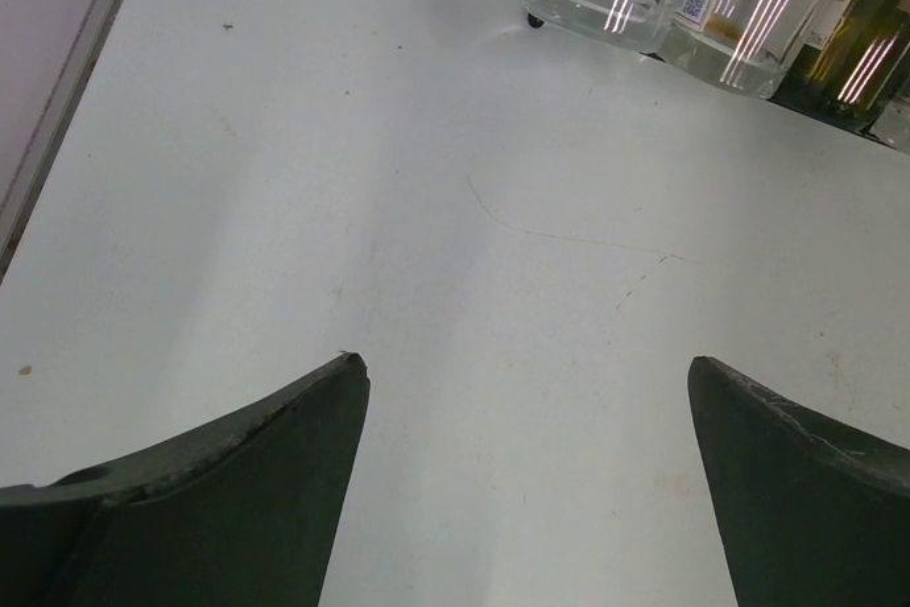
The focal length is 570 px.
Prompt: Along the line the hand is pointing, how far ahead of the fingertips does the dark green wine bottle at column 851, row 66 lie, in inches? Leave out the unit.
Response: 10.7

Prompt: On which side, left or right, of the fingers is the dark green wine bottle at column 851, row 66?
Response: right

